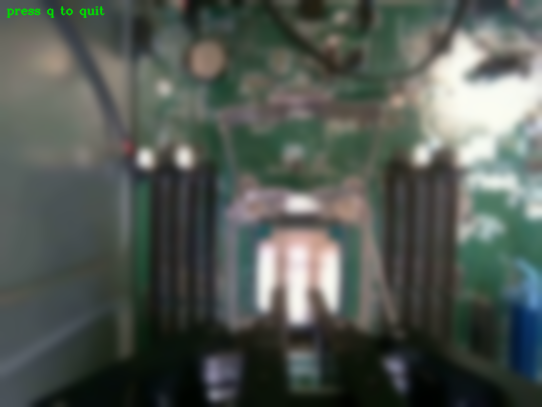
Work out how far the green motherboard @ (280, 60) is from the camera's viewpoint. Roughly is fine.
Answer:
approximately 18 centimeters
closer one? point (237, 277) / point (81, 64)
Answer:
point (81, 64)
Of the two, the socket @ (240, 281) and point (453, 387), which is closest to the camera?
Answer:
point (453, 387)
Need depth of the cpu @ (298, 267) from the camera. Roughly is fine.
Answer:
approximately 17 centimeters
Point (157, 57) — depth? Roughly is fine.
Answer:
approximately 18 centimeters
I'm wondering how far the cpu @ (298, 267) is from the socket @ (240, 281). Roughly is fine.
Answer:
approximately 3 centimeters
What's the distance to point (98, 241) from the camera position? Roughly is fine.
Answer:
approximately 16 centimeters
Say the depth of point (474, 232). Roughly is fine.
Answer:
approximately 17 centimeters
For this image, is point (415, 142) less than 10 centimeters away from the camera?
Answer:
no
